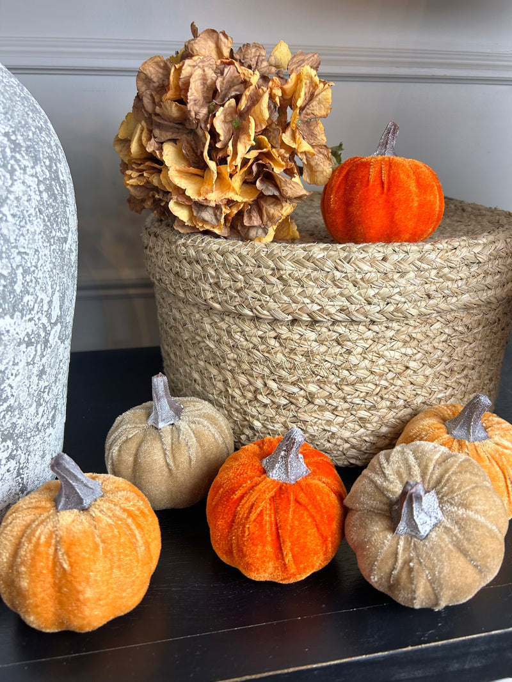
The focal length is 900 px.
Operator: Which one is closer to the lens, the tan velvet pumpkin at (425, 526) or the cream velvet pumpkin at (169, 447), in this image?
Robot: the tan velvet pumpkin
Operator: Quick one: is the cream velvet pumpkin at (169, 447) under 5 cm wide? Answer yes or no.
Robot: no
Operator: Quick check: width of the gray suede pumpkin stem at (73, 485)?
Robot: 2.1 cm
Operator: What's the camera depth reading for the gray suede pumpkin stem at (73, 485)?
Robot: 50.5 cm
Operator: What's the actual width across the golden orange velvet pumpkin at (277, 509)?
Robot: 8.2 cm
